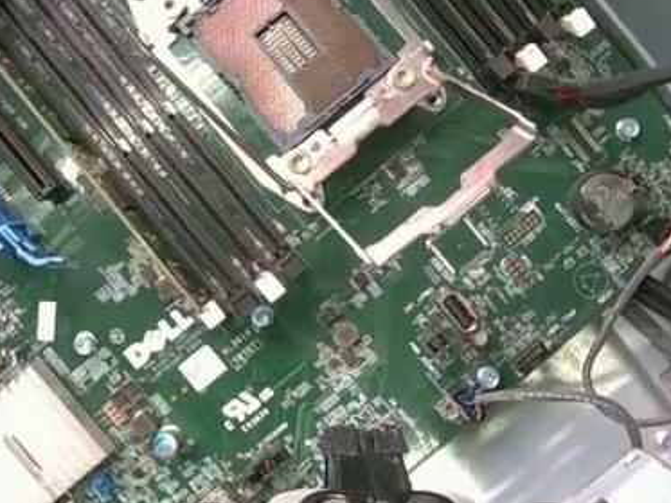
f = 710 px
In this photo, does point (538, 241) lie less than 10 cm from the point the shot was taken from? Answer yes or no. No
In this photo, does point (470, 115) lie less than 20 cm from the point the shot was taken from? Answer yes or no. No
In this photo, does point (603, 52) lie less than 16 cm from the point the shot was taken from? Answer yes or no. No
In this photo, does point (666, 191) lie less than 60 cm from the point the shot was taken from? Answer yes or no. Yes
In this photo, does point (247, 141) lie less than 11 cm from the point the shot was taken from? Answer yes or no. No
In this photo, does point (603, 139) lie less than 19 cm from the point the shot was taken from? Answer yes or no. No
